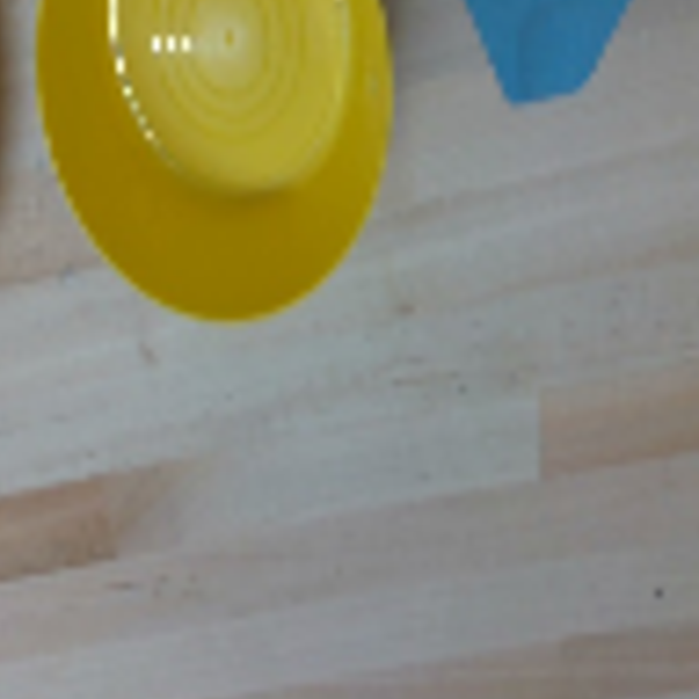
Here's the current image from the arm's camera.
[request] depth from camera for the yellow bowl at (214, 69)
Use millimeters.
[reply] approximately 329 mm
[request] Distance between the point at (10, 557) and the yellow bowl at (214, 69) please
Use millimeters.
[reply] approximately 204 mm
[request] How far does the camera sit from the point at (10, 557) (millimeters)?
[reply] approximately 419 mm
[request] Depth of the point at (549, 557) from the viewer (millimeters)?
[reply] approximately 423 mm
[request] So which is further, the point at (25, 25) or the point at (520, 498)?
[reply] the point at (520, 498)
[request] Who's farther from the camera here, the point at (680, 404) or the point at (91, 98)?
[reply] the point at (680, 404)
